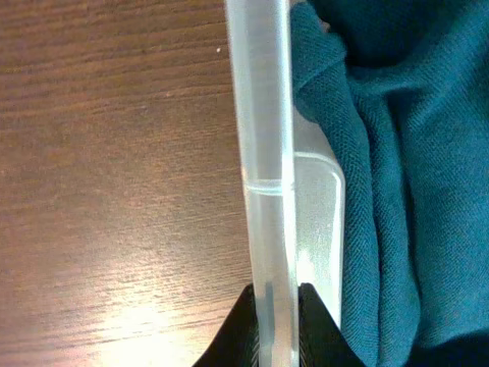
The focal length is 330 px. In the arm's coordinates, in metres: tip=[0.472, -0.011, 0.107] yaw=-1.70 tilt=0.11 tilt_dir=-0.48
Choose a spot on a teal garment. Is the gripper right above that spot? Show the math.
Teal garment: at (450, 90)
Where the gripper would land: (275, 172)
Gap right in the picture ≈ 0.082 m
Gap up in the picture ≈ 0.053 m
Picture right, in the arm's axes = (cos(yaw), sin(yaw)) = (cos(-1.70), sin(-1.70)) = (-0.129, -0.992)
Picture up, in the arm's axes = (-sin(yaw), cos(yaw)) = (0.992, -0.129)
Move = gap right × picture right + gap up × picture up = 0.082 × (-0.129, -0.992) + 0.053 × (0.992, -0.129) = (0.042, -0.088) m
Goal = tip + move = (0.472, -0.011) + (0.042, -0.088) = (0.514, -0.099) m
Distance to move = √(0.042² + (-0.088)²) = 0.098 m
Lined up (within 0.02 m)? 0.098 ≥ 0.02, so no
